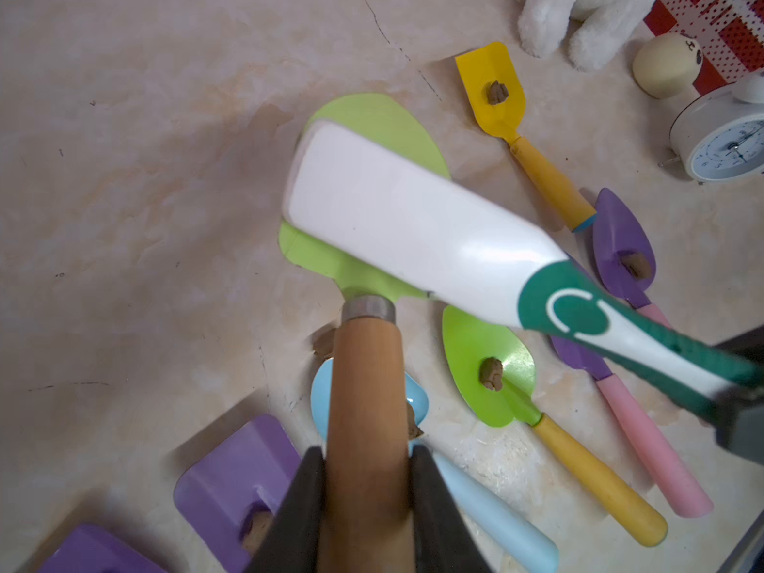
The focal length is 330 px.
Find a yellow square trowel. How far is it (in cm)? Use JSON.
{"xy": [484, 67], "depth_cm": 34.2}
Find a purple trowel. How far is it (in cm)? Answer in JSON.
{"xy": [235, 483], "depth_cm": 21.3}
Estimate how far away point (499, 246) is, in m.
0.099
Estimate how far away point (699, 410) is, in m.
0.102
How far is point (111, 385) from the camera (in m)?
0.226
